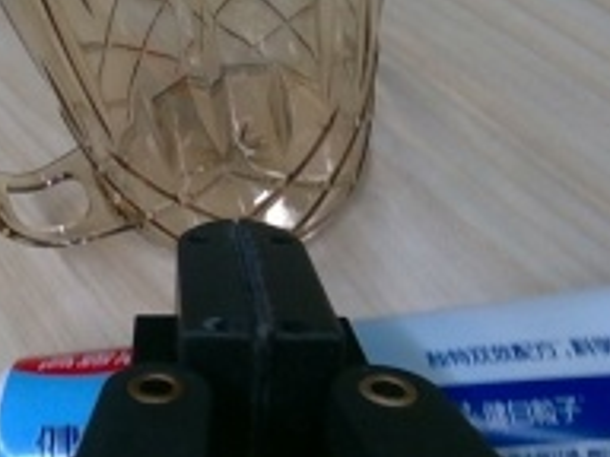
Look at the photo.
**whats closer to the camera the surface at x=500, y=223 or the surface at x=468, y=433**
the surface at x=468, y=433

**Could you estimate how far the surface at x=354, y=455 is from the camera? Roughly is fine.**
66 mm

**What's the depth of the surface at x=230, y=442 in this frame? Roughly is fine.**
78 mm

**If I'm looking through this camera, how far away is the surface at x=411, y=242? Roughly is fine.**
173 mm

**Looking at this photo, what's the depth of the surface at x=567, y=414? Roughly is fine.**
122 mm

**Please report the distance between the lens and the surface at x=351, y=138. Roughly is fine.**
159 mm

**Estimate the true distance between the surface at x=411, y=242 and the surface at x=500, y=223. Roughly is fine.**
21 mm

**What's the spatial distance between the surface at x=567, y=414 and the surface at x=230, y=442? Roughly is fine.**
67 mm

